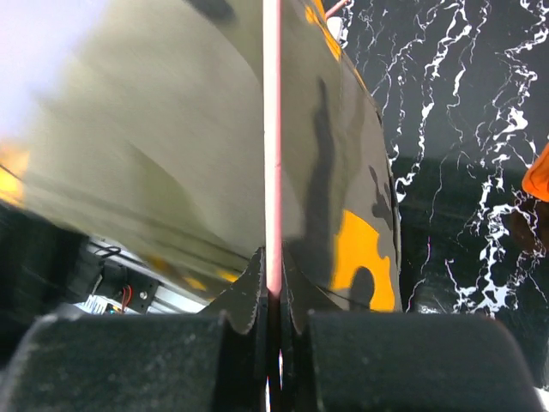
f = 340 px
less depth (point 511,52 vs point 521,266): point 521,266
distance from camera to point 457,129 (cm): 51.5
distance from camera to point 413,277 (cm): 47.3
point 443,160 distance from lens (cm): 50.9
point 414,136 range from camera (cm): 53.9
